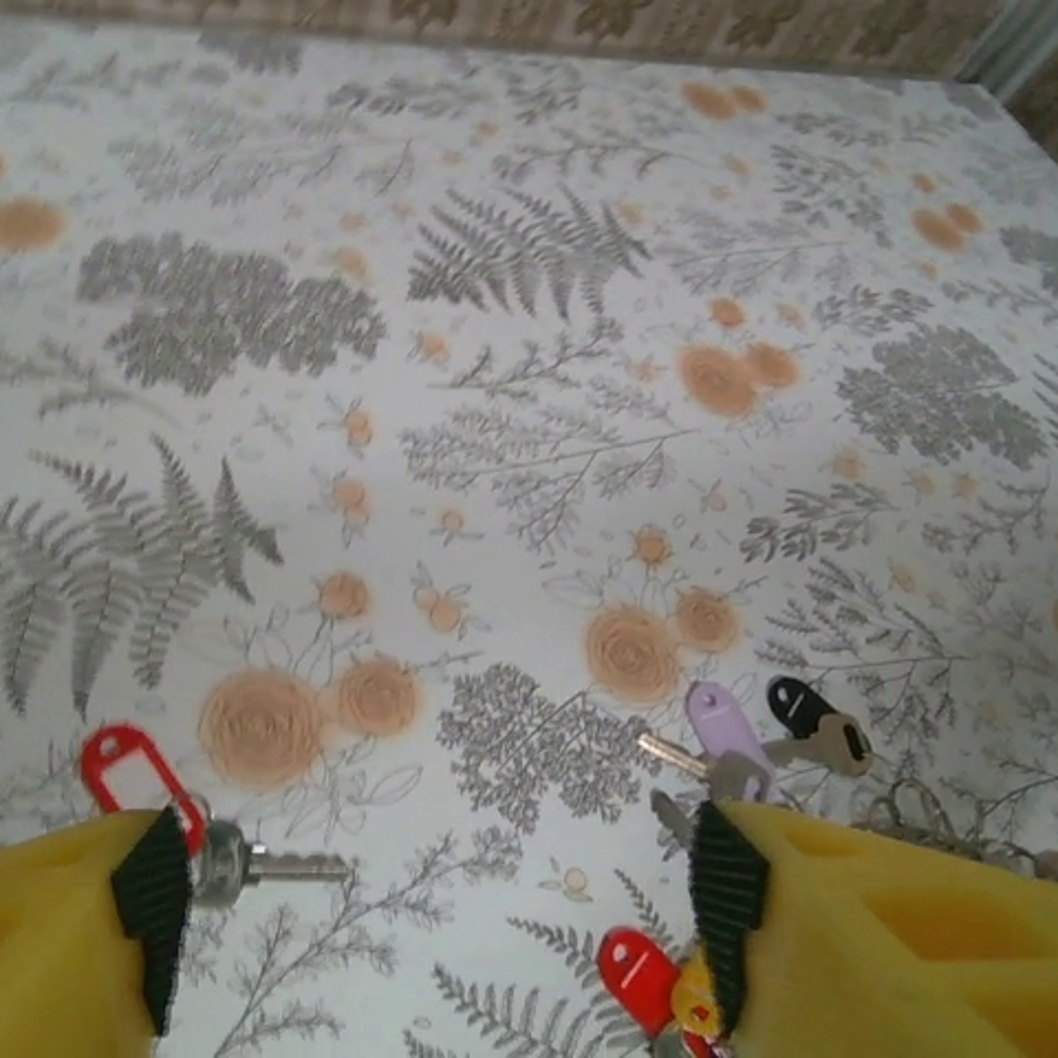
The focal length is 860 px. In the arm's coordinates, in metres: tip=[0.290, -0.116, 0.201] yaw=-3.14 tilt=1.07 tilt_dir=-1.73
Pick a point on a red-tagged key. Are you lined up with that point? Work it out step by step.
Red-tagged key: at (640, 975)
Spot straight below the gripper: (255, 1002)
Offset right in the image ≈ 0.122 m
Offset up in the image ≈ 0.010 m
Image right, in the arm's axes = (cos(yaw), sin(yaw)) = (cos(-3.14), sin(-3.14)) = (-1.000, -0.002)
Image up, in the arm's axes = (-sin(yaw), cos(yaw)) = (0.002, -1.000)
Move = offset right * image right + offset up * image up = 0.122 * (-1.000, -0.002) + 0.010 * (0.002, -1.000) = (-0.122, -0.010) m
New position = tip + move = (0.290, -0.116) + (-0.122, -0.010) = (0.168, -0.126) m
Distance to move = sqrt((-0.122)^2 + (-0.010)^2) = 0.122 m
Lined up (within 0.02 m)? 0.122 >= 0.02, so no
